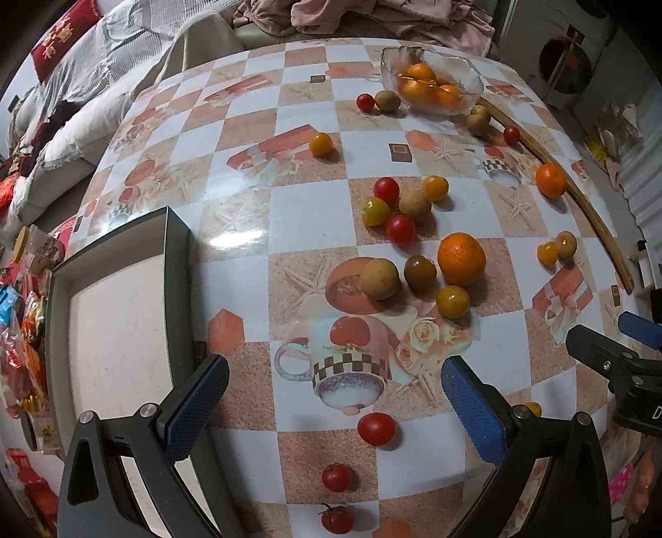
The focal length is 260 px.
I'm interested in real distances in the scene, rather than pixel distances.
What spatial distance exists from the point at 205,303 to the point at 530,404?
0.26m

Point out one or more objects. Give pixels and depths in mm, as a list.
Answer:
- desk (248,199): 204 mm

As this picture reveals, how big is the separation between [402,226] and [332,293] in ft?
0.22

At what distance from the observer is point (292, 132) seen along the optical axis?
22.7 centimetres

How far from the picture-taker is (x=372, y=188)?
20.2cm

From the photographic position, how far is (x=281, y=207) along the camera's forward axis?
200 millimetres

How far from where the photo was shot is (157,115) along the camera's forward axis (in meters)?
0.27

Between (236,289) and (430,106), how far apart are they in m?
0.27

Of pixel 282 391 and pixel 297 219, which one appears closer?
pixel 282 391

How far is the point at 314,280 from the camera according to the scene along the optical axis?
18.1 centimetres

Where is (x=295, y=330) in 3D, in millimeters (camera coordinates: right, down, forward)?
(-26, 32, 171)

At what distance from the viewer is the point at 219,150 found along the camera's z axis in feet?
0.74

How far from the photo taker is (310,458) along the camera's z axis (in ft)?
0.47

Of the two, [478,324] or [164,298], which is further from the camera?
[478,324]

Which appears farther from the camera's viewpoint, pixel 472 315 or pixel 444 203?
pixel 444 203

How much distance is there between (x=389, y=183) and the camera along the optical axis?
181mm

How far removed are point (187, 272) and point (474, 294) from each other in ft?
0.74

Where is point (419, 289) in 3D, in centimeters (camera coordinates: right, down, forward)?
(6.2, 0.5, 17.5)
